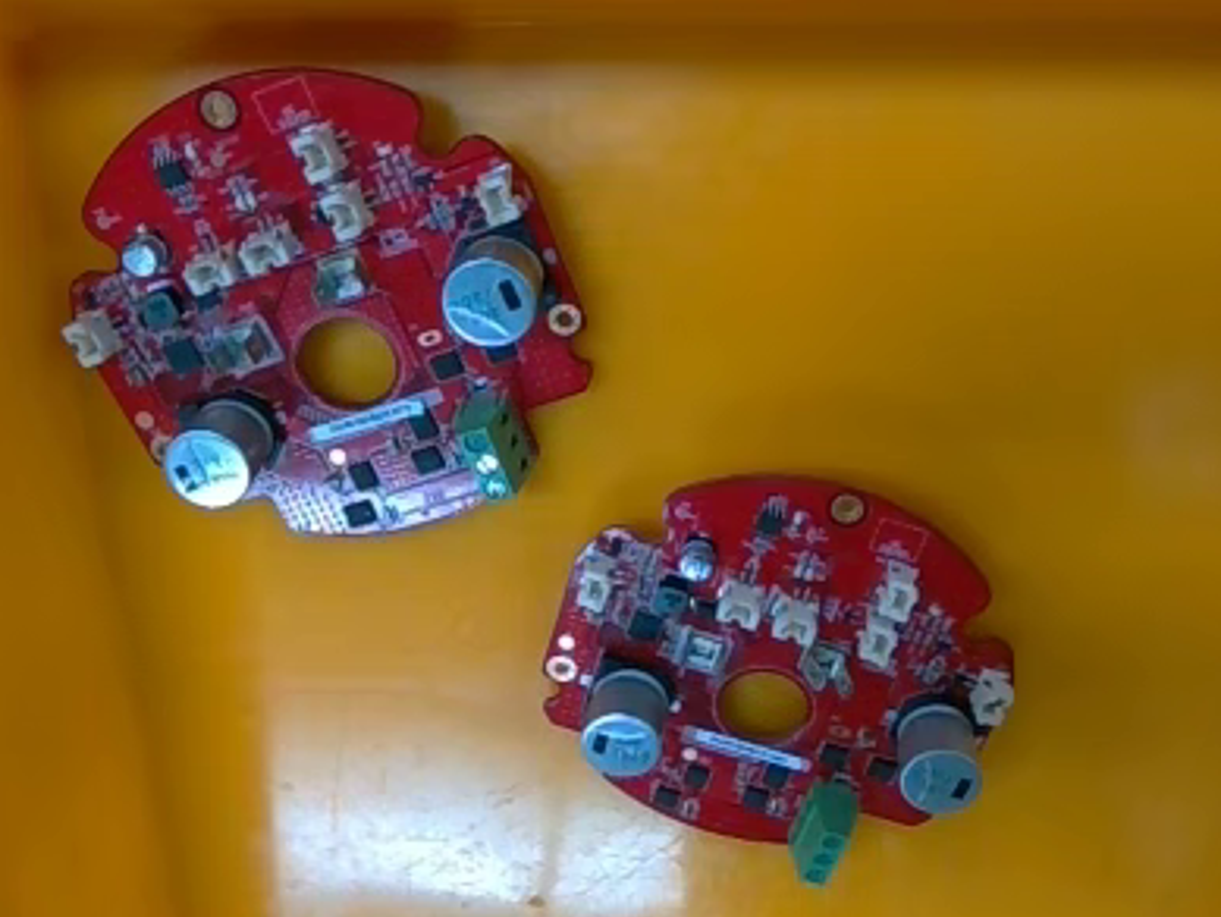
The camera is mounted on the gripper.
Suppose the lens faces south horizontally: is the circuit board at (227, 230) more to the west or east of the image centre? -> east
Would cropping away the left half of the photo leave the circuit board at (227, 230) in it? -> no
